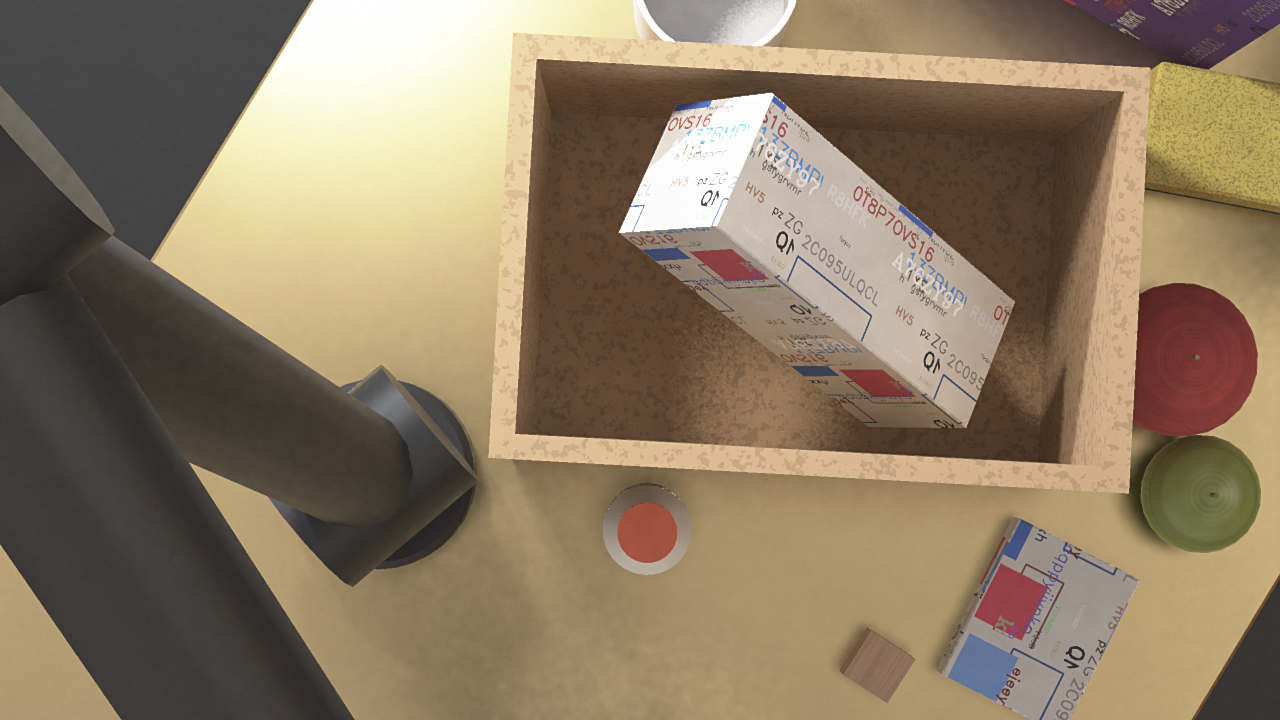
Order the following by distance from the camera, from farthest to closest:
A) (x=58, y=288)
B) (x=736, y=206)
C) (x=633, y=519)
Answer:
(x=633, y=519)
(x=736, y=206)
(x=58, y=288)

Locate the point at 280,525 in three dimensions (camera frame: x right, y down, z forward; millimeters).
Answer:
(-197, 90, 1513)

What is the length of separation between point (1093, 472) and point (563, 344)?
34.1cm

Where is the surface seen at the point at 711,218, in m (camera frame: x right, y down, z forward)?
(0.033, -0.065, 1.266)

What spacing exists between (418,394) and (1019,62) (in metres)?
0.382

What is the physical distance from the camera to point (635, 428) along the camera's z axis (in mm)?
1511

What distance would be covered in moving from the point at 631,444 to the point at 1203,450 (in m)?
0.347

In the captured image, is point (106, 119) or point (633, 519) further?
point (106, 119)

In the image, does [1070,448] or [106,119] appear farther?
[106,119]

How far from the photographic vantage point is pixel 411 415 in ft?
4.530

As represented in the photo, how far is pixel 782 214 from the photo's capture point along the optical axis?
4.223 feet

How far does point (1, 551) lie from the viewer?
59.54 inches

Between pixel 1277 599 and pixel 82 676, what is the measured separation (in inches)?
44.28

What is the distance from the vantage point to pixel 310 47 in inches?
59.84

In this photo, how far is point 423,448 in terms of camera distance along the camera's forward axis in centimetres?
138.1

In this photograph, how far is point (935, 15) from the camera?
1.521 m

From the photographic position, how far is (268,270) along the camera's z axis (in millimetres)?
1517
